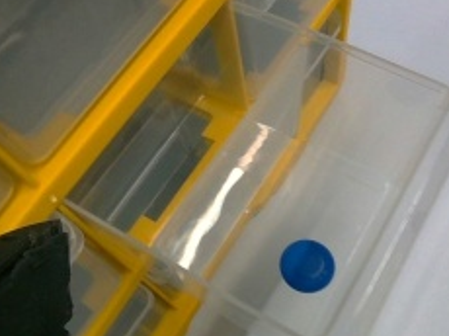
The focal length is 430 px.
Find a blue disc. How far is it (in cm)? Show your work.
Position in the image: (307, 260)
Edge pixels: (280, 266), (334, 266)
Size in pixels = 334 - 280 = 54 px
True size: about 2.8 cm
Distance from the camera = focal length * true size / size in pixels = 430 * 2.8 / 54 = 22.3 cm
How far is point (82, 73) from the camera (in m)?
0.149
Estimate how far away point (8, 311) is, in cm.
6.9
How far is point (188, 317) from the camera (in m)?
0.319
